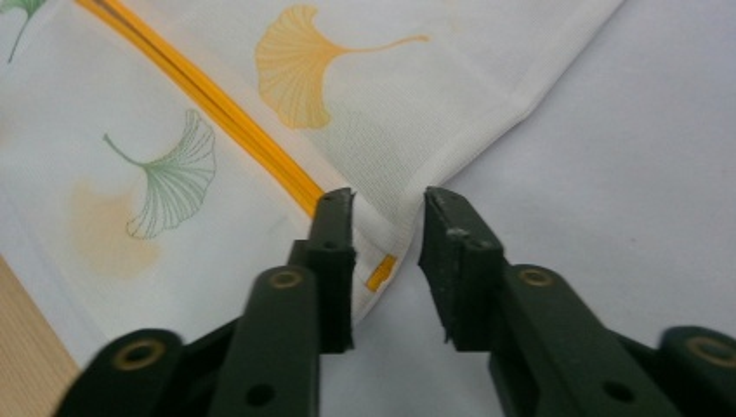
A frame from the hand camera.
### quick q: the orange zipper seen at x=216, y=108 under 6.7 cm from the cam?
No.

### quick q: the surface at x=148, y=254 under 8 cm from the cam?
No.

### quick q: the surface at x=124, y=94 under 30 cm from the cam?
Yes.

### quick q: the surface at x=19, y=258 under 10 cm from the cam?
No.

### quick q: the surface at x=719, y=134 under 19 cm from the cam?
Yes.

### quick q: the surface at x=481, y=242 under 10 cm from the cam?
Yes.

